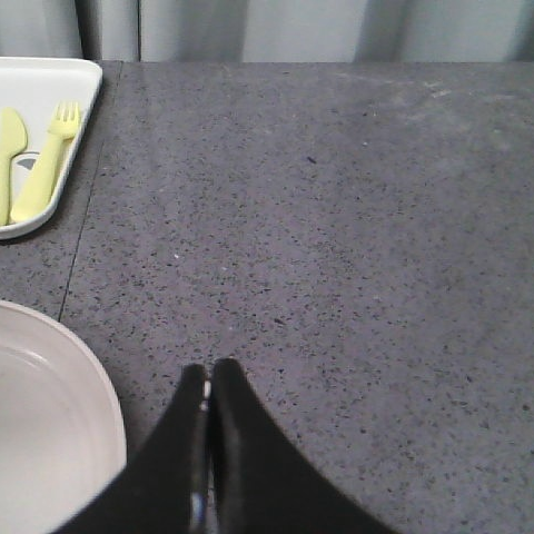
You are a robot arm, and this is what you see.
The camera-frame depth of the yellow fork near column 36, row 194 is 37.7 cm.
